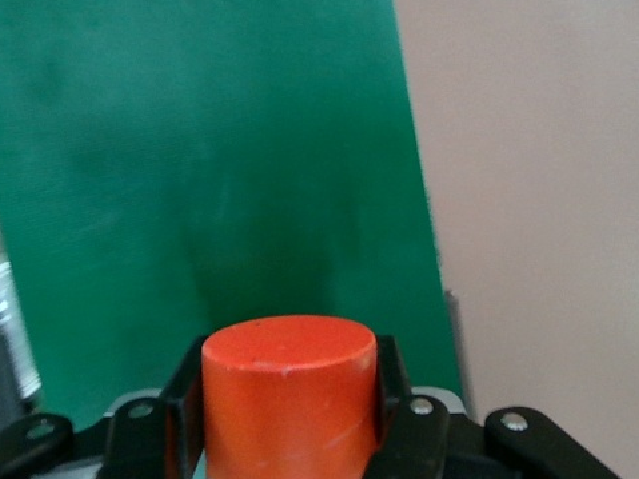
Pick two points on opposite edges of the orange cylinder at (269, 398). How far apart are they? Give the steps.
Physical size ≈ 4.2 cm
Opposite edges: (204, 398), (375, 398)
Size in pixels = 375 − 204 = 171 px
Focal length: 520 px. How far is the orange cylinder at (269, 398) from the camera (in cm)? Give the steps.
Distance = focal length × physical size / size in pixels = 520 × 4.2 / 171 = 12.8 cm
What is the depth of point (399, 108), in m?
0.196
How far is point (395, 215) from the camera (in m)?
0.197
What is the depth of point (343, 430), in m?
0.122
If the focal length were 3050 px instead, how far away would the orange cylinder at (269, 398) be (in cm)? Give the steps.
Distance = focal length × physical size / size in pixels = 3050 × 4.2 / 171 = 74.9 cm
